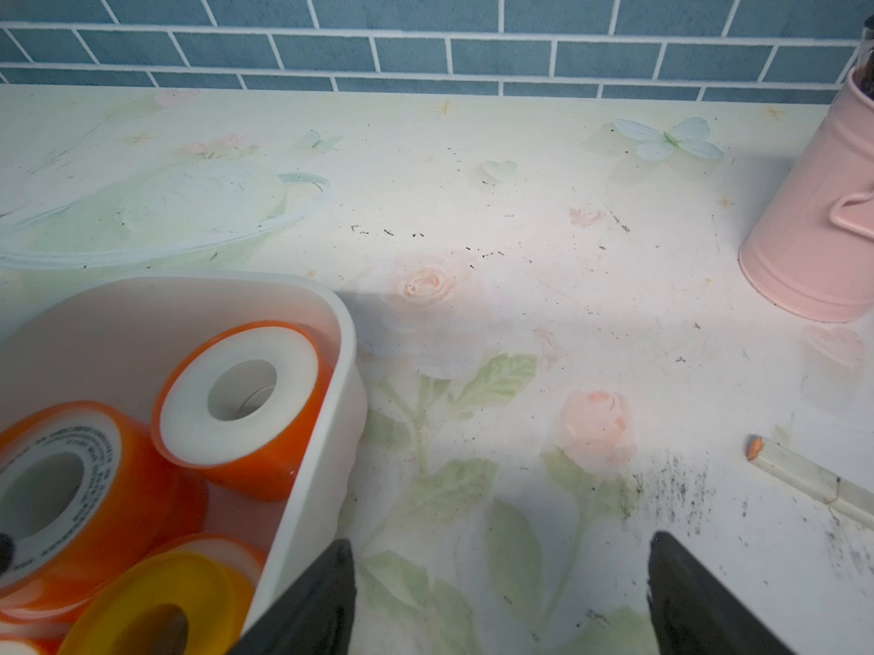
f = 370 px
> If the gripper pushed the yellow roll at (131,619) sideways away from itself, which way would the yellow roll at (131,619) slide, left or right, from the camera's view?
Left.
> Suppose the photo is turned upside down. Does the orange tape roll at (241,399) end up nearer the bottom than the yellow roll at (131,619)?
Yes.
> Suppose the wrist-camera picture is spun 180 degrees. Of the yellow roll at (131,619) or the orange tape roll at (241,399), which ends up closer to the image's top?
The yellow roll.
